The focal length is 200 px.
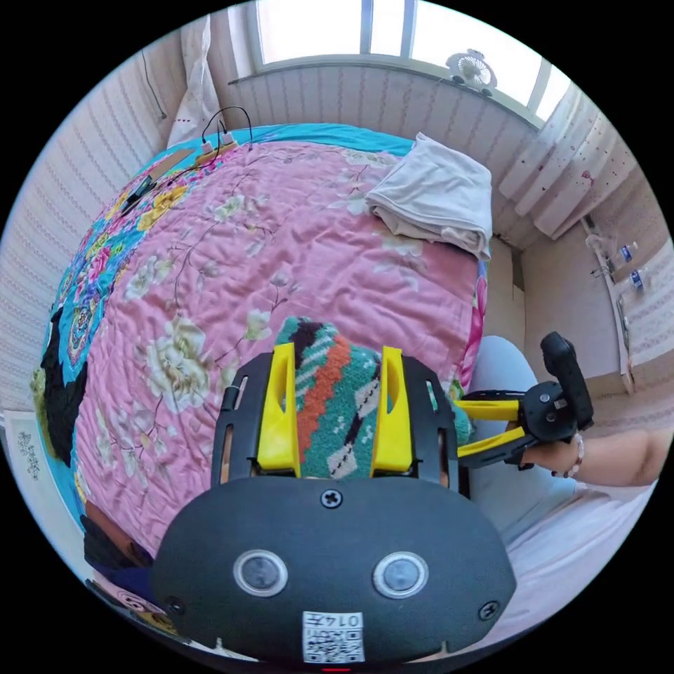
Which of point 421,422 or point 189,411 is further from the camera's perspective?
point 189,411

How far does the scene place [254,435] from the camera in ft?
0.22

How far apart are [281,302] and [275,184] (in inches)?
13.86

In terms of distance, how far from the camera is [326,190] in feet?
1.23

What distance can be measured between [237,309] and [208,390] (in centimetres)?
14.0

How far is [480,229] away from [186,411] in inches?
23.31

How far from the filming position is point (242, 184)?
38.7cm

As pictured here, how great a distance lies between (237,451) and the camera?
0.201 ft

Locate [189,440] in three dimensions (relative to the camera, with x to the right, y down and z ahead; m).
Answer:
(-0.253, 0.161, 0.250)

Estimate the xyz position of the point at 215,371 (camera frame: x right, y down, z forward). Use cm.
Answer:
(-20.0, 4.4, 27.8)

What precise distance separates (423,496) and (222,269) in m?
0.41

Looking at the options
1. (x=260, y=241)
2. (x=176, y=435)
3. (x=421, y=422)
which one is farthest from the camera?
(x=260, y=241)

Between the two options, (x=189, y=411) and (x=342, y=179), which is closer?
(x=189, y=411)

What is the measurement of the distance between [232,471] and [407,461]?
6.2 cm

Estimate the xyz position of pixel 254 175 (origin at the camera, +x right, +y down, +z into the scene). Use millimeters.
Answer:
(-238, -466, 398)

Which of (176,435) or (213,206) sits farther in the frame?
(213,206)

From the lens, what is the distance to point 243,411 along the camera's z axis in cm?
7.5

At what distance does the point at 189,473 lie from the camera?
0.23 metres

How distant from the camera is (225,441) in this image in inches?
2.56

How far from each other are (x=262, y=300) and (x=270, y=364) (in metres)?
0.23

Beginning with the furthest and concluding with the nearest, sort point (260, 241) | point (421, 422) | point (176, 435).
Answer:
1. point (260, 241)
2. point (176, 435)
3. point (421, 422)

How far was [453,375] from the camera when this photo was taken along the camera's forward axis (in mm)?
281

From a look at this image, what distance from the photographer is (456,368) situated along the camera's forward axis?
0.28m
